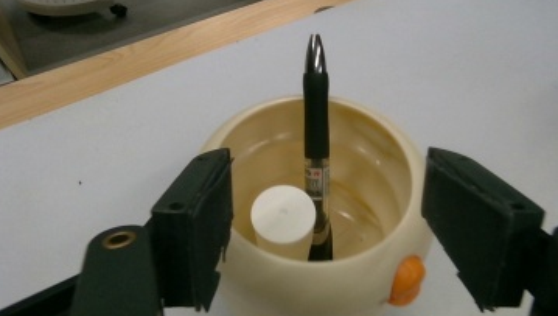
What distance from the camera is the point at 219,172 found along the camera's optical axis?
8.8cm

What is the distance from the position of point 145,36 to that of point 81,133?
4.493 ft

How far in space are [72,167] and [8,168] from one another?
4.8 centimetres

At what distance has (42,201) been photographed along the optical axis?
0.243m

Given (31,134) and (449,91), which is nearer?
(31,134)

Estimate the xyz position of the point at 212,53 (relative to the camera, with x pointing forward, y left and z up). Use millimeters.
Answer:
(349, 69, 107)

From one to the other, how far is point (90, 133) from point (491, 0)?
1.584ft

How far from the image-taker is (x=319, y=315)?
0.369 feet

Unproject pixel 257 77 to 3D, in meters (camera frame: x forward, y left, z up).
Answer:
(0.324, 0.021, 0.078)

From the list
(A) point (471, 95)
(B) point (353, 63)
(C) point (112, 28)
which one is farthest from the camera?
(C) point (112, 28)

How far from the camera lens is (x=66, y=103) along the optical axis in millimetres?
337

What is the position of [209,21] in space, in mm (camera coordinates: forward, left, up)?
(427, 88, 173)

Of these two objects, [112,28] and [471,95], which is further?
[112,28]

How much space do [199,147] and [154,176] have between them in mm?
41

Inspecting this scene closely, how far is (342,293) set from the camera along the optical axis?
0.109m

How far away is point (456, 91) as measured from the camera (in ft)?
1.012

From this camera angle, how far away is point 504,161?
0.838 feet

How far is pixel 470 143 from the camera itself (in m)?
0.268

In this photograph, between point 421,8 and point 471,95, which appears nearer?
point 471,95

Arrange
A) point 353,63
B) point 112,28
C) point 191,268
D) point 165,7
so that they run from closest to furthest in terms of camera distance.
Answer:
point 191,268 → point 353,63 → point 112,28 → point 165,7

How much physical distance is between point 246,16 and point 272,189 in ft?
1.177

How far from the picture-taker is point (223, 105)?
30.1 cm

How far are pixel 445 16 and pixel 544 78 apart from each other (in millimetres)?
133
